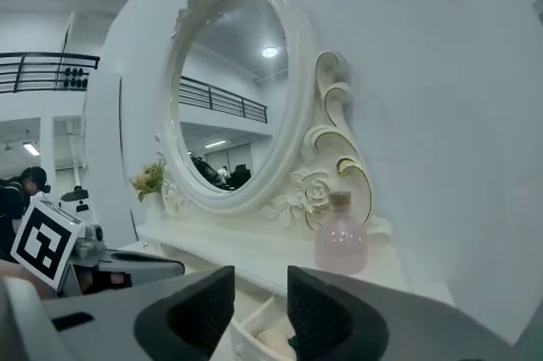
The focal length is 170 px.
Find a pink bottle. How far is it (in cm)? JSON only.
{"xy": [341, 237], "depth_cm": 20.0}
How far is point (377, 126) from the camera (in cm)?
23.8
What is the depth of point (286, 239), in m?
0.327
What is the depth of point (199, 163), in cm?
51.1
